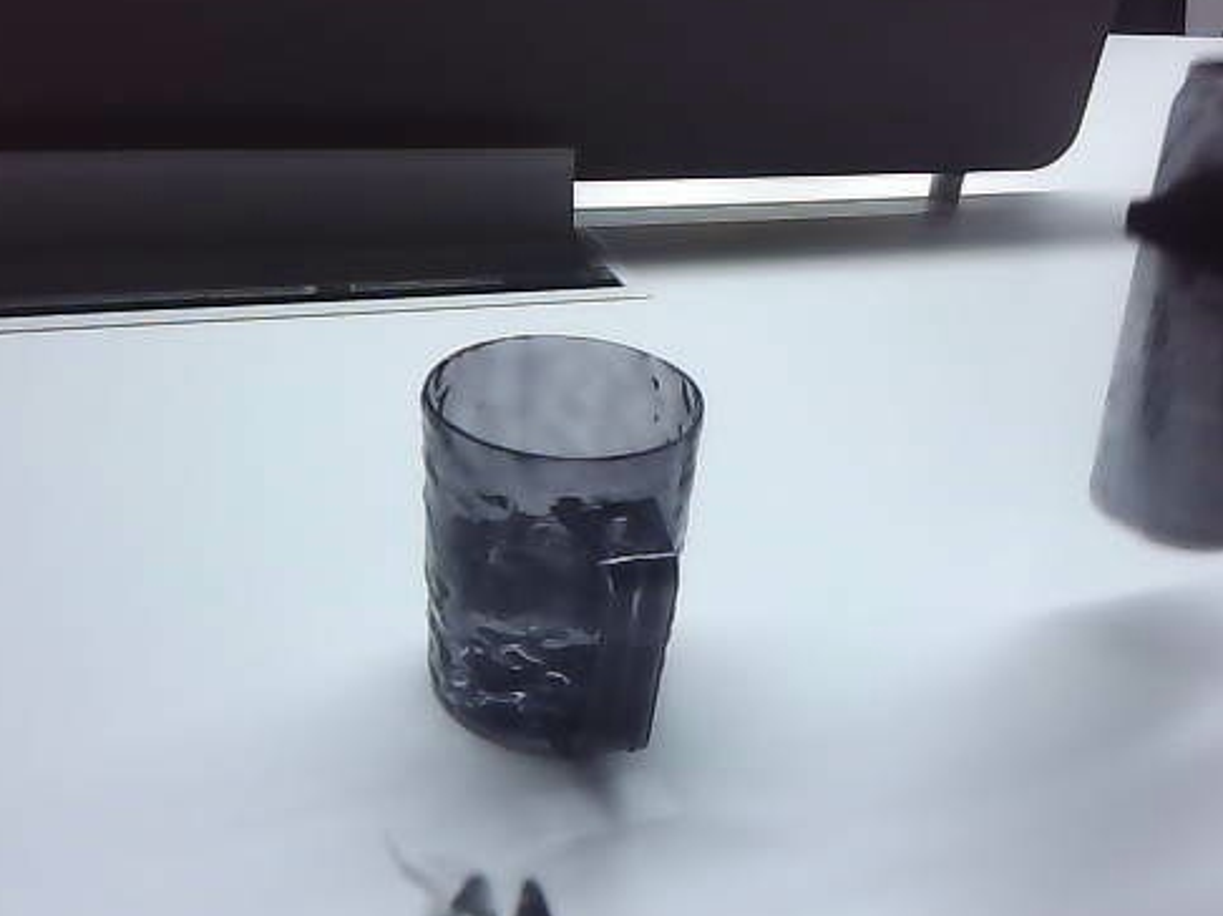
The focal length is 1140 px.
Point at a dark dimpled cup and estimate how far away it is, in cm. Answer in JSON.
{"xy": [549, 529], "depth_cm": 28.8}
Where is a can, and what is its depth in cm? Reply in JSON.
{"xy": [1204, 363], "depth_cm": 34.2}
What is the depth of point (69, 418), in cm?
46.8
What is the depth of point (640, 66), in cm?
68.9
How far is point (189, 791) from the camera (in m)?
0.303
